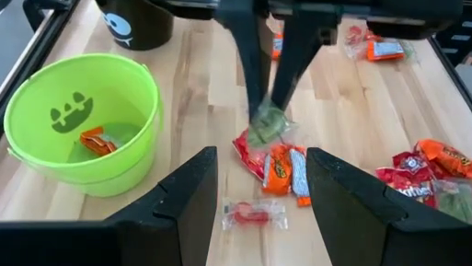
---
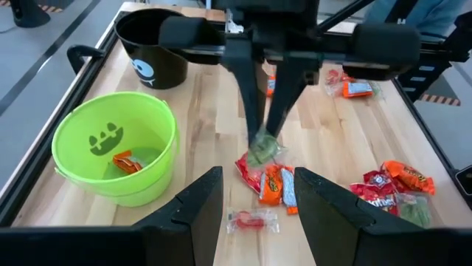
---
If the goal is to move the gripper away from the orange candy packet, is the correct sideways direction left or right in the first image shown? left
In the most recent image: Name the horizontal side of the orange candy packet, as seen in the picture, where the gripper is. left
